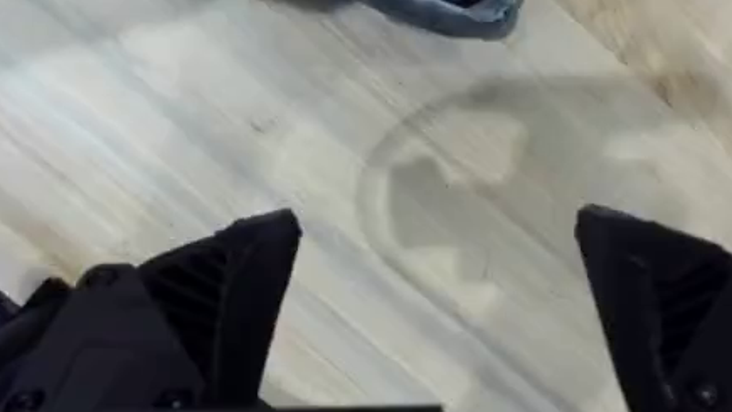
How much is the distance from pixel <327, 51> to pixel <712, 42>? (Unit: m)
Looks like 0.27 metres.
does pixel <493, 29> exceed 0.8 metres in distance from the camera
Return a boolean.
False
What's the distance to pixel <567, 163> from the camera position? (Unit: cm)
I'd estimate 44 centimetres.
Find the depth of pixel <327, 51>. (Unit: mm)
Depth: 447 millimetres.
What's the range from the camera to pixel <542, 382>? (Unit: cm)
Estimated at 48 centimetres.
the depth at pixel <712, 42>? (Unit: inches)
Around 16 inches.
